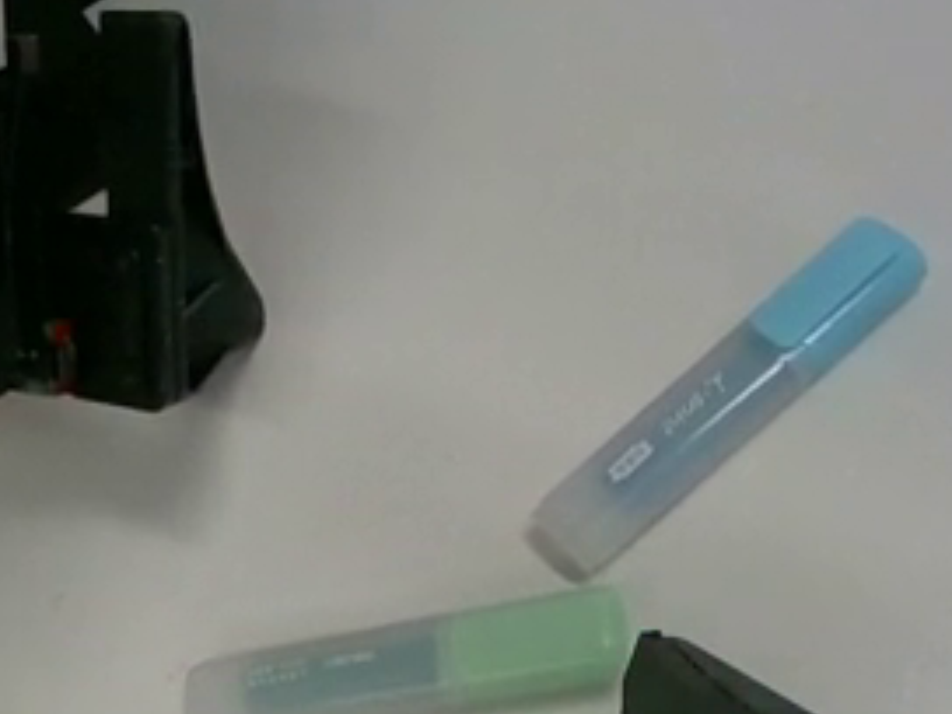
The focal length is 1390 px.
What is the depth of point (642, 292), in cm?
37.9
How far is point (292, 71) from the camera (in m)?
0.477
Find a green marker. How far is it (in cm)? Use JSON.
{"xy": [540, 645], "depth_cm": 33.1}
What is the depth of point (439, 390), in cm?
39.2
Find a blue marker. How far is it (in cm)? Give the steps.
Pixel: (869, 267)
Endpoints: (547, 557), (905, 238)
Apparent size = sqrt((905 - 547)**2 + (557 - 238)**2) = 480 px
Actual size ~ 11.8 cm
Depth = focal length * actual size / apparent size = 1390 * 11.8 / 480 = 34.2 cm
